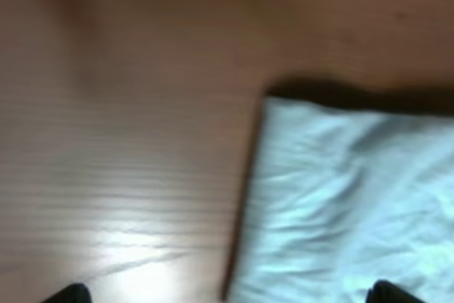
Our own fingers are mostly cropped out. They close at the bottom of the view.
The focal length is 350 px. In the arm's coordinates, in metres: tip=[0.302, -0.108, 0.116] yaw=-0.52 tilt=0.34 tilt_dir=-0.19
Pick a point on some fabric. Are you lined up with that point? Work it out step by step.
Fabric: pixel (403, 198)
Going straight down, the gripper lands at: (161, 163)
Offset right in the picture ≈ 0.142 m
Offset up in the picture ≈ -0.022 m
Picture right, in the arm's axes = (cos(yaw), sin(yaw)) = (cos(-0.52), sin(-0.52)) = (0.868, -0.497)
Picture up, in the arm's axes = (-sin(yaw), cos(yaw)) = (0.497, 0.868)
Move = offset right · picture right + offset up · picture up = 0.142 · (0.868, -0.497) + (-0.022) · (0.497, 0.868) = (0.112, -0.090) m
New position = tip + move = (0.302, -0.108) + (0.112, -0.090) = (0.414, -0.198) m
Distance to move = √(0.112² + (-0.090)²) = 0.144 m
Lined up (within 0.02 m)? 0.144 ≥ 0.02, so no
